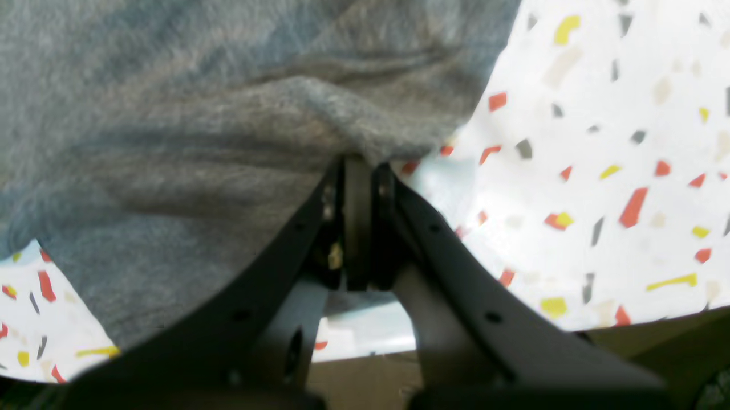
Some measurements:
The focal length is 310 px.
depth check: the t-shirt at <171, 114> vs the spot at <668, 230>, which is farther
the spot at <668, 230>
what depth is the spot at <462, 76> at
11.9 cm
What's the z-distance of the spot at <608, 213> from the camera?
14.5 cm
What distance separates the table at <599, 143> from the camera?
13.5 cm
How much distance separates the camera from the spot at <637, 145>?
13.5 cm
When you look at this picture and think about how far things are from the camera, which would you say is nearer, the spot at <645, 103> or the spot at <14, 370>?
the spot at <645, 103>
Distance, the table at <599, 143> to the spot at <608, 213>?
3.4 cm
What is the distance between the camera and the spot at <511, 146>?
13.6 cm
